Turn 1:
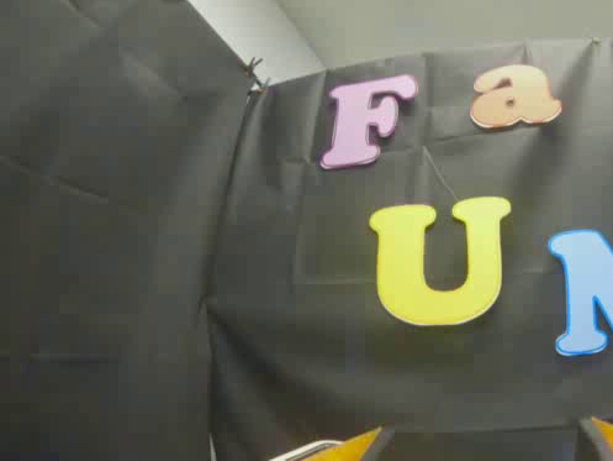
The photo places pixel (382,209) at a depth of 105 cm.
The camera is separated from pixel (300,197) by 122 cm.
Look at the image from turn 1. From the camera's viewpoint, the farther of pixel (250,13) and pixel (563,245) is pixel (250,13).
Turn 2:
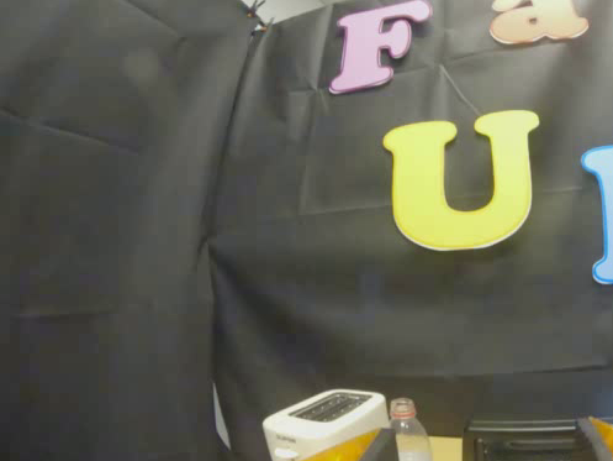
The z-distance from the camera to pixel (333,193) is 96 cm.
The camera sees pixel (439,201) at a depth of 80 cm.
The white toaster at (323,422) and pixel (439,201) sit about 55 cm from each other.
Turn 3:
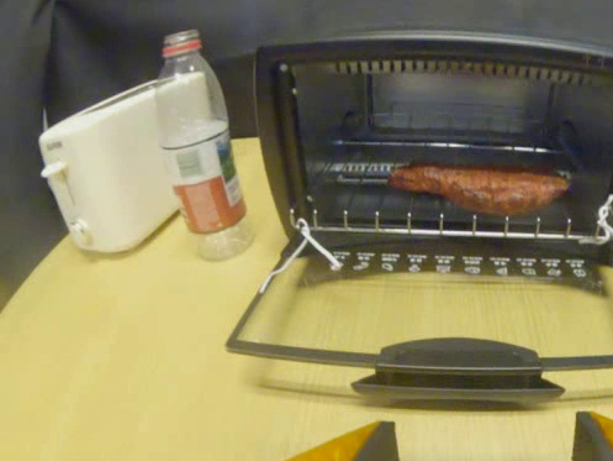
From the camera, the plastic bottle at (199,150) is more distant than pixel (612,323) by 12 cm.
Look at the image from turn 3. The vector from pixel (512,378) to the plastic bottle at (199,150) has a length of 31 cm.
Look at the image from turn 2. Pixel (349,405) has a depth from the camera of 61 cm.
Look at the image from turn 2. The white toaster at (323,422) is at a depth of 53 cm.
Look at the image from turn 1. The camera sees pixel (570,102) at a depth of 90 cm.
